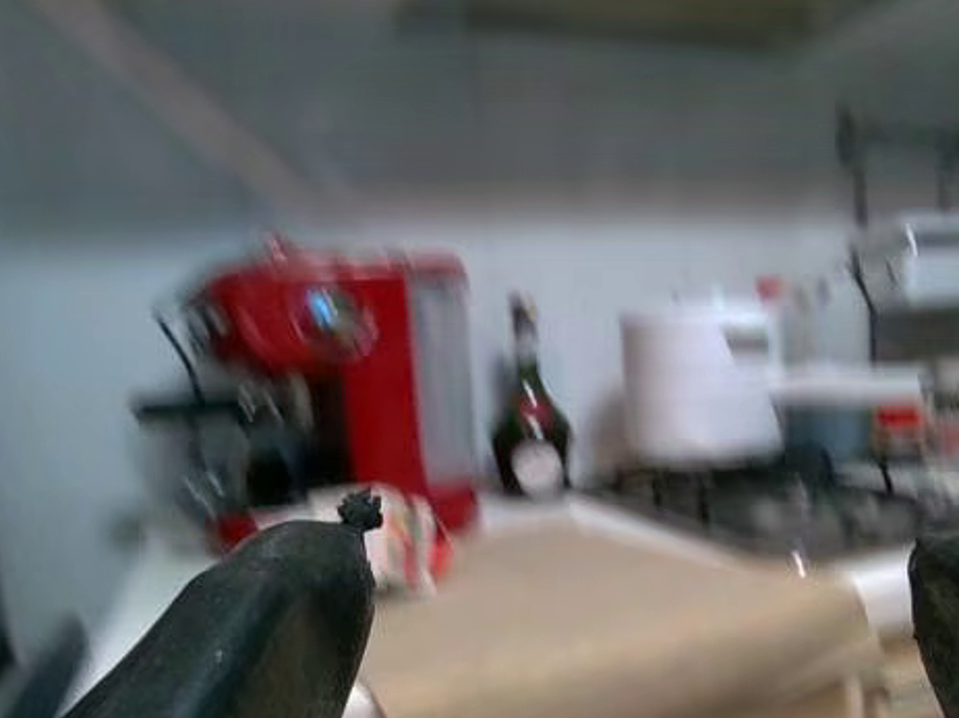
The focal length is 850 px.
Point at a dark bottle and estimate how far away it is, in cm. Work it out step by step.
Location: (531, 439)
Edge pixels: (532, 311), (532, 497)
Apparent size = 497 − 311 = 186 px
True size ≈ 21.7 cm
Depth = focal length × true size / apparent size = 850 × 21.7 / 186 = 99.2 cm
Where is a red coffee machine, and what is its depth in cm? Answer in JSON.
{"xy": [355, 342], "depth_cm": 79.4}
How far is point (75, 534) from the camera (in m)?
0.915
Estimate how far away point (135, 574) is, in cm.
78.6
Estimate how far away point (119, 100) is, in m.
0.877
